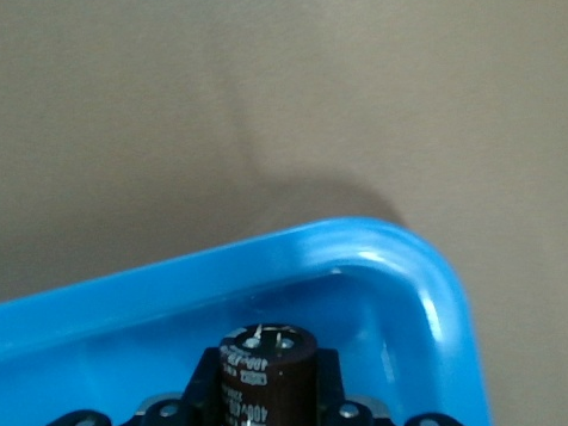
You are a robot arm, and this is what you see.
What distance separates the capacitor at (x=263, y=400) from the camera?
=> 12.5 cm
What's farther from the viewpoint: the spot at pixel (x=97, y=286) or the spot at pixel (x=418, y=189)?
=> the spot at pixel (x=418, y=189)
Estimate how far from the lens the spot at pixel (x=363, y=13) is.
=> 14.8 cm
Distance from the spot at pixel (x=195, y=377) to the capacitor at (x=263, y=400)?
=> 2.7 cm
